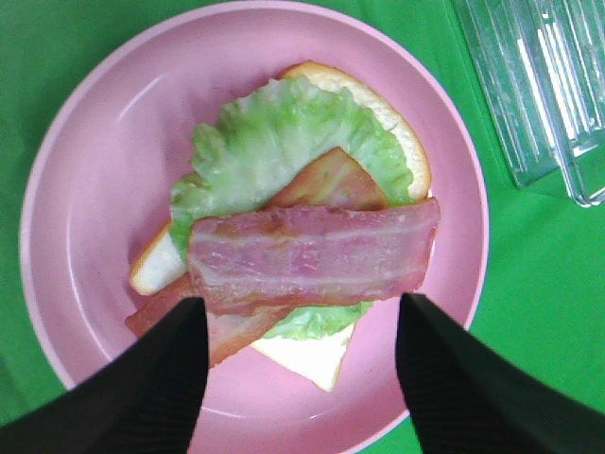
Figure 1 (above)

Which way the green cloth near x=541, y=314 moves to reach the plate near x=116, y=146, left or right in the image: left.
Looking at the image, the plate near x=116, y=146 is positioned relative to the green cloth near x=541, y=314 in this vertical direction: up.
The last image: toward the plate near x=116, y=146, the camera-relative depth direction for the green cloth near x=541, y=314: closer
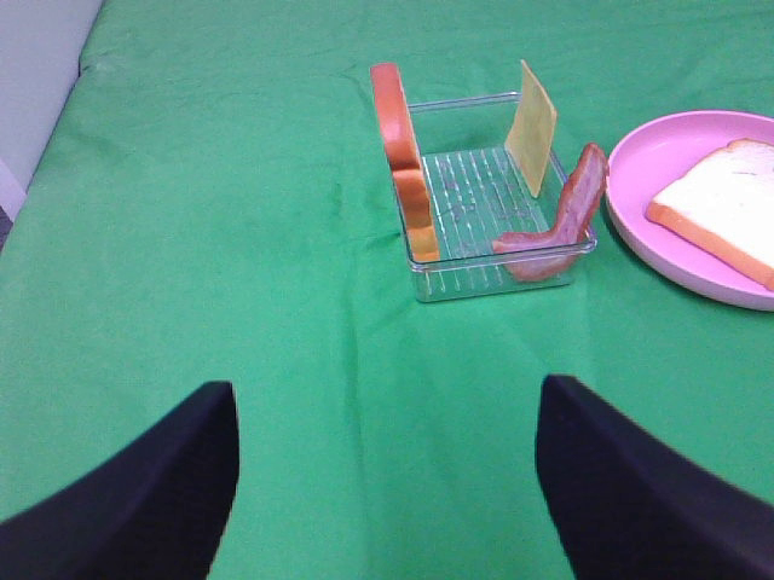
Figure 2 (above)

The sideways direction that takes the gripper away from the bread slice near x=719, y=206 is left.
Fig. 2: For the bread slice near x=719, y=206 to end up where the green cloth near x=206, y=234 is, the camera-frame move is 40.3 cm left, 2.0 cm down and 4.6 cm forward.
